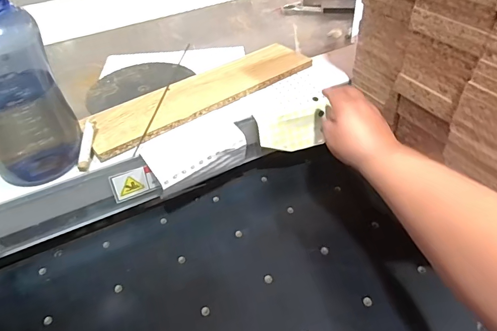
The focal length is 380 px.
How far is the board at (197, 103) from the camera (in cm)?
58.0
